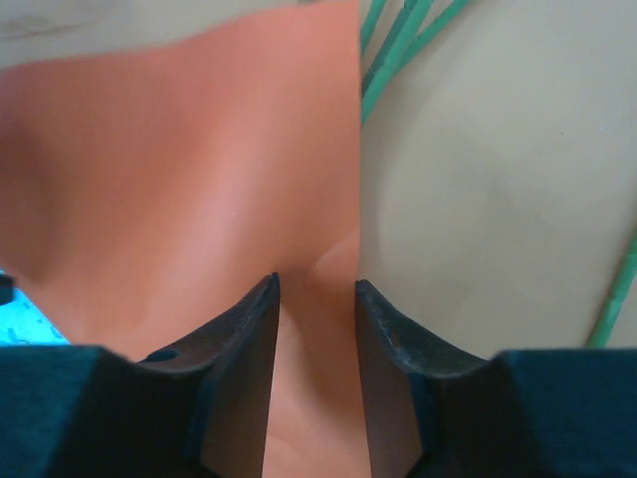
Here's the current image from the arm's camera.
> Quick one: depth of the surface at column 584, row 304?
roughly 14.6 cm
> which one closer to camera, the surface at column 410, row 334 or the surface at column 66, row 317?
the surface at column 410, row 334
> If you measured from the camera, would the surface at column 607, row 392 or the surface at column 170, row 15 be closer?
the surface at column 607, row 392
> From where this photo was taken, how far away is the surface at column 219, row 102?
roughly 16.8 cm
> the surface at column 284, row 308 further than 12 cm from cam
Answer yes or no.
yes
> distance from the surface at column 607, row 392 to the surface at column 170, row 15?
roughly 20.3 cm
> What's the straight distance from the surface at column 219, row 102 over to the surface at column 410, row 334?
roughly 12.9 cm
